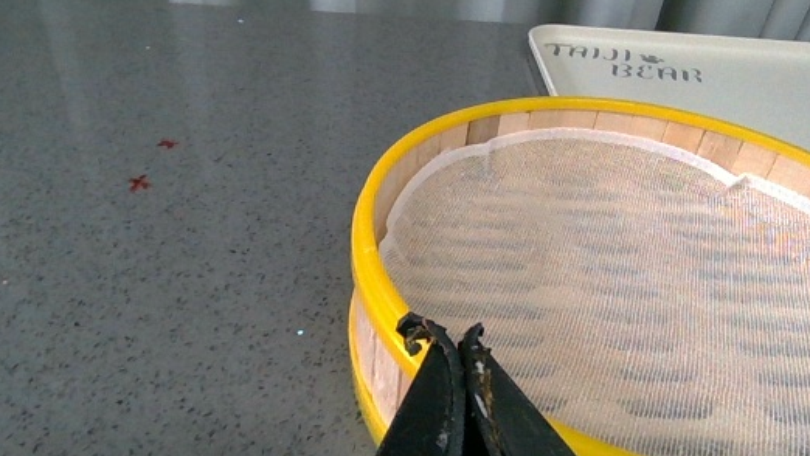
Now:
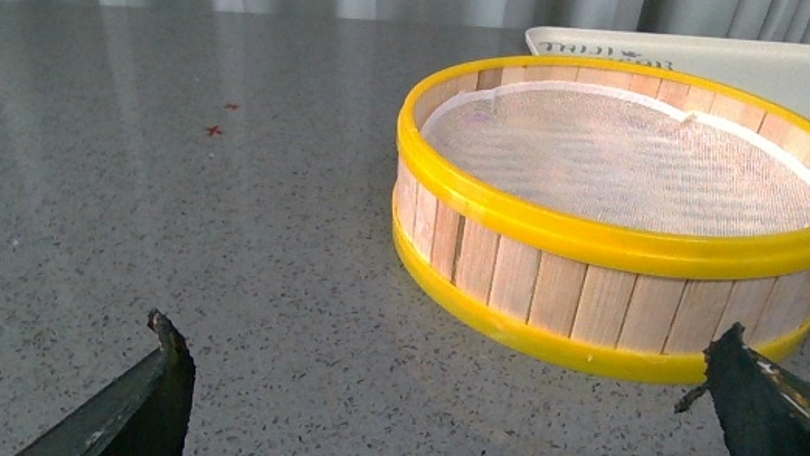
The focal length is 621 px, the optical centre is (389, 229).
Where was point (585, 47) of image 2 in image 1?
[598, 50]
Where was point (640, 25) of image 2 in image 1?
[660, 18]
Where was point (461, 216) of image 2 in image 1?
hidden
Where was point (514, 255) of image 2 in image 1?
out of view
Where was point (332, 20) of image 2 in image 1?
[304, 15]
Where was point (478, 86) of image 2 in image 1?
[468, 139]
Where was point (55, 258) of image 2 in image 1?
out of view
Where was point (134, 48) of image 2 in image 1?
[65, 56]
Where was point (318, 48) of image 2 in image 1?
[284, 54]
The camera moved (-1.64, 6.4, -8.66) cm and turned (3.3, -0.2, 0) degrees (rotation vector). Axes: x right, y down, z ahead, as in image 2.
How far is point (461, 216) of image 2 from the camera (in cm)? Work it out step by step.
In image 1: hidden, so can't triangulate
Estimated depth ≈ 25.5 cm
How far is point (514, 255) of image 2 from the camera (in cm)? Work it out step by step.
In image 1: out of view, so can't triangulate
Estimated depth ≈ 24.3 cm
